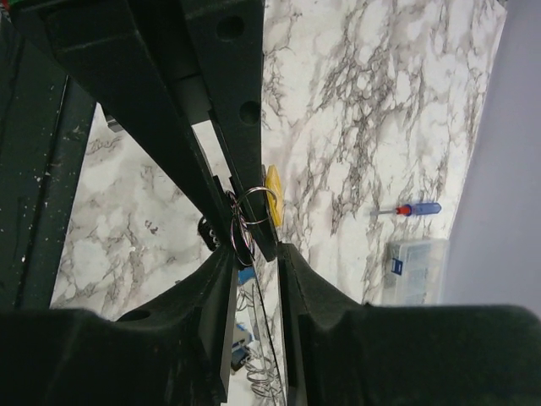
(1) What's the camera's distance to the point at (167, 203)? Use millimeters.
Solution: 419mm
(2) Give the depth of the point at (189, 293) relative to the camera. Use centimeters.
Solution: 8.6cm
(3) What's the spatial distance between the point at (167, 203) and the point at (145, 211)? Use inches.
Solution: 1.1in
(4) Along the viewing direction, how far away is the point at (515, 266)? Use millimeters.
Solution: 612mm
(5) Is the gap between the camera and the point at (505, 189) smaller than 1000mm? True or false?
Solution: True
